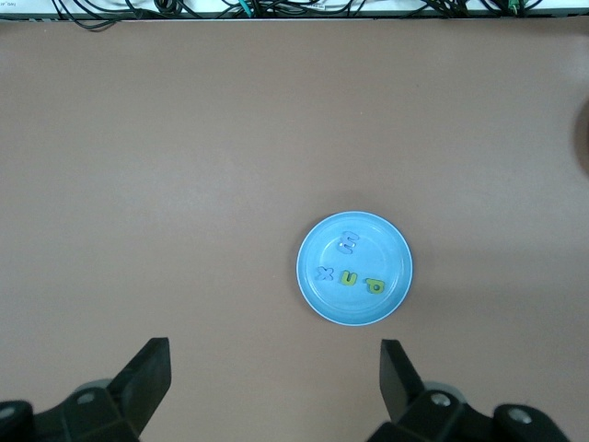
Q1. Can you tell how far the blue plate located at x=368, y=308 is from the camera? Round it.
A1. 63 centimetres

Q2. Along the viewing direction, how far away is the point at x=167, y=229? Round it.
A2. 66 centimetres

Q3. How far is the point at x=111, y=353 from where the picture was taken? Round it.
A3. 66 centimetres

